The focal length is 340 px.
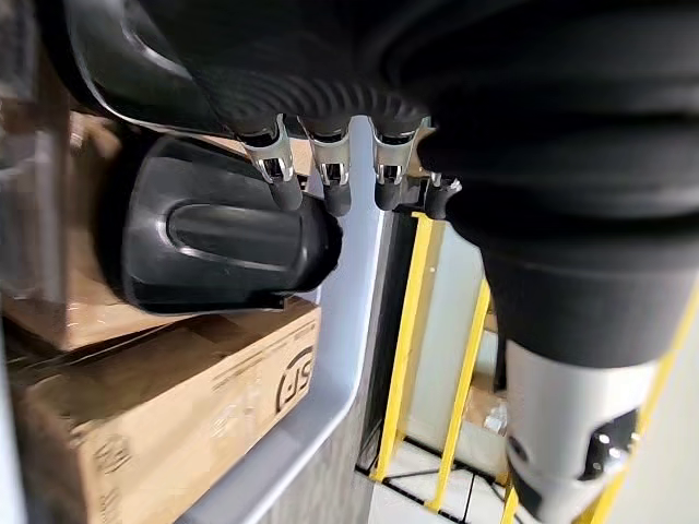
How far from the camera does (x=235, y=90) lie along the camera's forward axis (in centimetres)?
8.4

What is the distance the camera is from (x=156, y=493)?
260 mm

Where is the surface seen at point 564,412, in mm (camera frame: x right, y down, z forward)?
(39, 24, 64)

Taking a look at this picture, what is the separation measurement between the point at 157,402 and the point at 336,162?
0.689ft

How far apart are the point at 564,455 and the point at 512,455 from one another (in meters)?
0.014

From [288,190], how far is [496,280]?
0.421 feet

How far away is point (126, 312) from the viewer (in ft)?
0.821

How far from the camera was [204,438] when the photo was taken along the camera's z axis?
29.1 cm

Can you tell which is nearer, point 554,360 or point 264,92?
point 554,360

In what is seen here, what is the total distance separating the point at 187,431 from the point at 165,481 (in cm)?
3.8

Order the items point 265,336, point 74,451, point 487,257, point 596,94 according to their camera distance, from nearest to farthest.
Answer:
point 596,94
point 487,257
point 74,451
point 265,336

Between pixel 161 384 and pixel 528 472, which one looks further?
pixel 161 384

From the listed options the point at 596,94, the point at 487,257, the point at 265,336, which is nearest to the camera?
the point at 596,94

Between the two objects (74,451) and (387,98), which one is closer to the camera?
(387,98)

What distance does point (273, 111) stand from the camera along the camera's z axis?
0.093m

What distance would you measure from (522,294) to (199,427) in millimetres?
298

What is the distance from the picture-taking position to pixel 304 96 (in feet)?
0.271

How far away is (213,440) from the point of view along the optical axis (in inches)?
11.86

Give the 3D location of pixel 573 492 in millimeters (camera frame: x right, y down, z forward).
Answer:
(44, 43, 70)

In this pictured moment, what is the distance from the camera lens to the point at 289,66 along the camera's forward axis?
7.2 centimetres

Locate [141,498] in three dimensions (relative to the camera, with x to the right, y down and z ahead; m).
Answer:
(-0.156, 0.157, 0.248)

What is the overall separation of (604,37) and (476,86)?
0.054 ft

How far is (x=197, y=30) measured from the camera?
0.067 m
